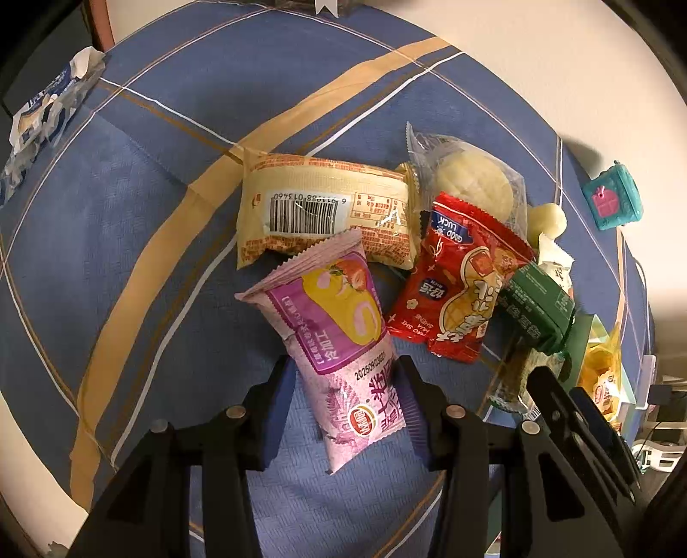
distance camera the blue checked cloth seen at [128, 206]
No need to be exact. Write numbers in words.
five inches
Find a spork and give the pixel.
no spork in view
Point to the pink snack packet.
[343, 339]
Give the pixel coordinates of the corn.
not in view
